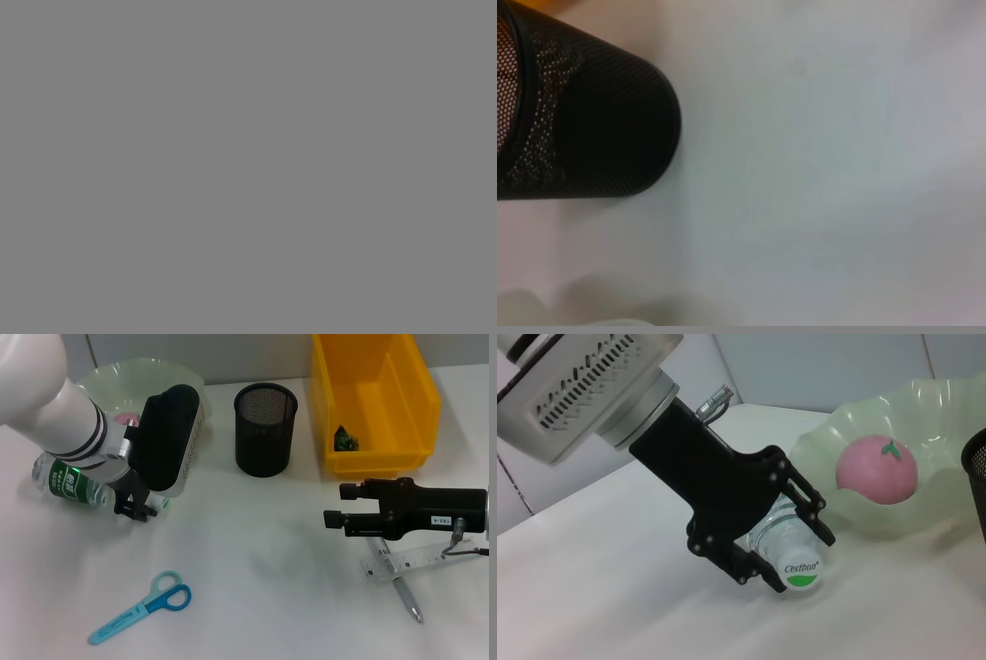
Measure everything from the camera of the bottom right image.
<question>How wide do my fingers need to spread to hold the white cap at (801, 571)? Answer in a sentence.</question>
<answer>To fit around the white cap at (801, 571), the fingers should spread 3.0 centimetres.</answer>
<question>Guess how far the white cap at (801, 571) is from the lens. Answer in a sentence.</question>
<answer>From the look of it, the white cap at (801, 571) is 39.6 centimetres from the camera.</answer>
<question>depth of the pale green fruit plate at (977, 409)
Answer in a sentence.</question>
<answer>The pale green fruit plate at (977, 409) appears at a camera distance of 52.2 centimetres.</answer>
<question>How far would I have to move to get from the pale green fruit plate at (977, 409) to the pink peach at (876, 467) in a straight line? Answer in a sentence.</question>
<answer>distance from the pale green fruit plate at (977, 409) to the pink peach at (876, 467) is roughly 13.0 centimetres</answer>
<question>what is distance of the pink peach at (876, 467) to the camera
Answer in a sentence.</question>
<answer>The depth of the pink peach at (876, 467) is 45.8 centimetres.</answer>
